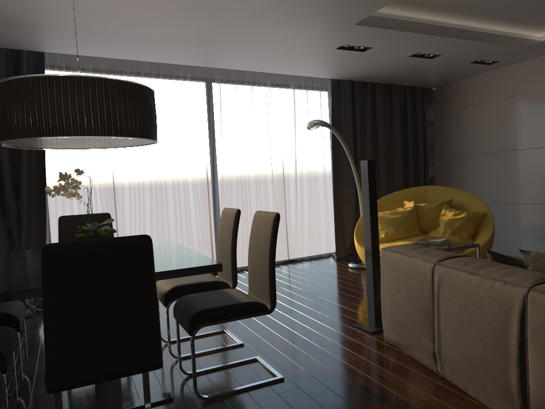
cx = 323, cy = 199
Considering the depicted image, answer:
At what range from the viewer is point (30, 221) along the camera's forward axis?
15.5 feet

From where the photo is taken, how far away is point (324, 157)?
22.7 ft

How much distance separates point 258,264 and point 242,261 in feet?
11.4

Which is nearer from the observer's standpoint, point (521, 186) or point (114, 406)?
point (114, 406)

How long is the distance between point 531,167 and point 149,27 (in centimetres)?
463

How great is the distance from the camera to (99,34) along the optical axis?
407cm

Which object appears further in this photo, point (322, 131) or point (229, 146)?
point (322, 131)

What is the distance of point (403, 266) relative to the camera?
2.89 metres

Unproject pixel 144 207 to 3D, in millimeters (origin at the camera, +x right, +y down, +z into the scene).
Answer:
(-2106, 95, 5492)

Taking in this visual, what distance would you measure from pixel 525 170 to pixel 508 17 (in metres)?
2.04

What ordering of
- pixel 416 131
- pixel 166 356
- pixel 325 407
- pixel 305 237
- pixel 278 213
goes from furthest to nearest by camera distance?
pixel 416 131 > pixel 305 237 > pixel 166 356 > pixel 278 213 > pixel 325 407

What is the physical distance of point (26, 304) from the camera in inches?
175

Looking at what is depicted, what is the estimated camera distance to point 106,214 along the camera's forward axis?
376 centimetres

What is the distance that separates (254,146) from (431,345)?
13.7ft

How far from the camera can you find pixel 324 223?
687 centimetres

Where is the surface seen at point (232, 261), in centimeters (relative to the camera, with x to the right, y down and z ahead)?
(-64, 43, 328)

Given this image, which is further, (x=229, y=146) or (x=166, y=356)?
(x=229, y=146)

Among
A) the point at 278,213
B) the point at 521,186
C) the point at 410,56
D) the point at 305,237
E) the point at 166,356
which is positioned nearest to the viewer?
the point at 278,213

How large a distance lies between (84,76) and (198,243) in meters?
3.67

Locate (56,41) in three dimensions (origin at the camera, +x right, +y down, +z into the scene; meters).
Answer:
(-2.39, -1.42, 4.20)

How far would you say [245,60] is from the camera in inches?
204

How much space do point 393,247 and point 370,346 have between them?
27.2 inches

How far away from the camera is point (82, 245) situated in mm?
1693
